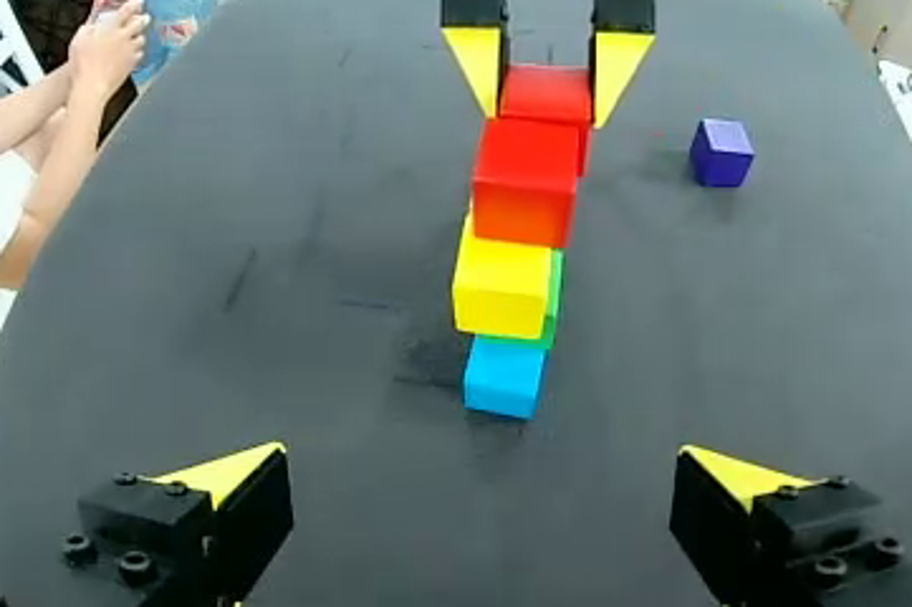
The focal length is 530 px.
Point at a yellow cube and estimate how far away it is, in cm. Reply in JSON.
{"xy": [501, 279], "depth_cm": 17.0}
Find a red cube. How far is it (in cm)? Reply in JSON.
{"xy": [541, 94], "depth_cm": 17.9}
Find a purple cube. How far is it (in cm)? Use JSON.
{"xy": [721, 147], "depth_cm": 29.0}
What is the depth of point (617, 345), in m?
0.253
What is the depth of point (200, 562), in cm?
6.3
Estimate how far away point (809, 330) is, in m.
0.253
